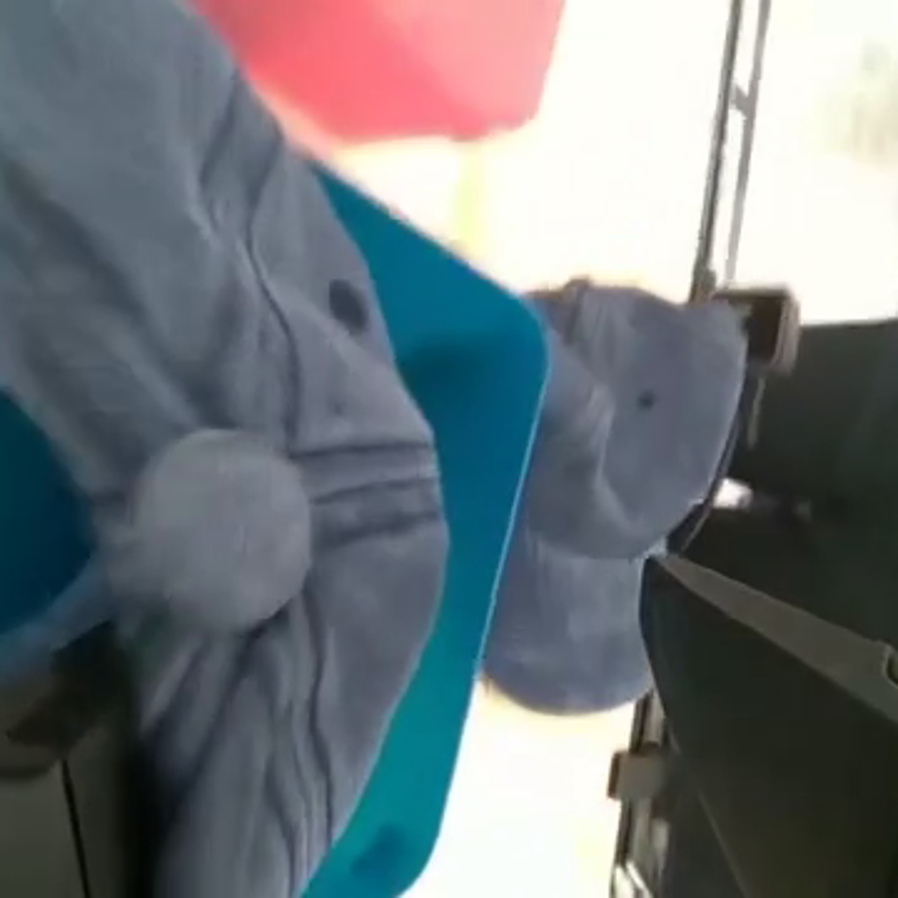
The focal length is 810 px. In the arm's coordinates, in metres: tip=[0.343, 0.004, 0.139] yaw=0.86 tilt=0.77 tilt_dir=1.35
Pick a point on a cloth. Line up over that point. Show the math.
Cloth: at (183, 345)
Going straight down, the gripper lands at: (52, 518)
Offset right in the picture ~ -0.039 m (as if seen from straight overhead; perspective puts the point's pixel right of the landing spot)
Offset up in the picture ~ 0.031 m
Picture right, in the arm's axes = (cos(yaw), sin(yaw)) = (cos(0.86), sin(0.86)) = (0.652, 0.758)
Picture up, in the arm's axes = (-sin(yaw), cos(yaw)) = (-0.758, 0.652)
Move = offset right * picture right + offset up * picture up = -0.039 * (0.652, 0.758) + 0.031 * (-0.758, 0.652) = (-0.049, -0.009) m
New position = tip + move = (0.343, 0.004) + (-0.049, -0.009) = (0.294, -0.005) m
Distance to move = sqrt((-0.049)**2 + (-0.009)**2) = 0.050 m
Lined up before the move (within 0.02 m)? 0.050 >= 0.02, so no
